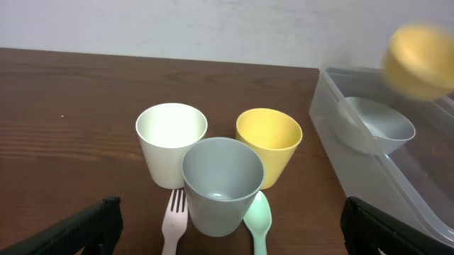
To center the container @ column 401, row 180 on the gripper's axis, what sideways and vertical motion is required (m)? 0.157 meters right; 0.062 meters down
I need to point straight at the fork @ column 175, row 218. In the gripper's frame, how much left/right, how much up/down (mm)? 58 millimeters left; 126 millimeters down
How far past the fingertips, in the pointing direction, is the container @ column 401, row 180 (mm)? 95 millimeters
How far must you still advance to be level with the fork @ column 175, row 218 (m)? 0.110 meters
